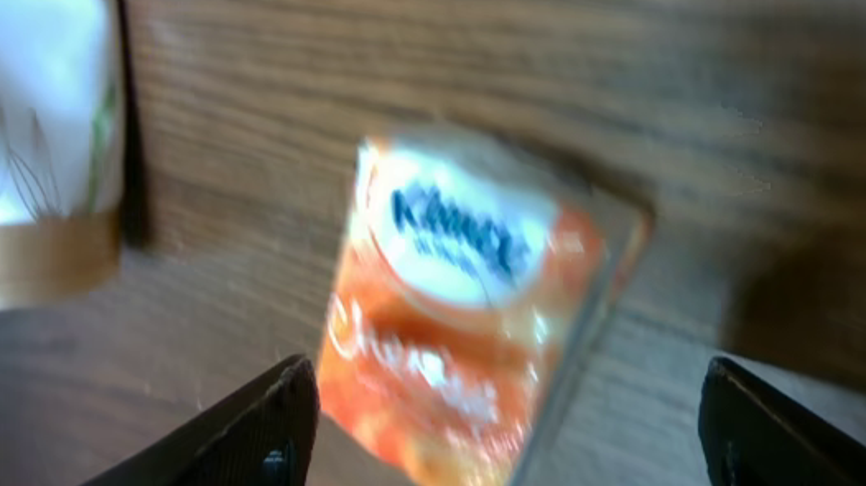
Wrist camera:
Estimate the vertical offset, in the end effector's frame, from the end-effector axis to the small orange packet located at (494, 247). -> Relative to where the jaws point in the wrist view, the small orange packet is 2.4 cm up.
How far forward, along the gripper's axis, is the small orange packet from the tips of the jaws? -> The forward distance from the fingertips along the tool axis to the small orange packet is 0.7 cm.
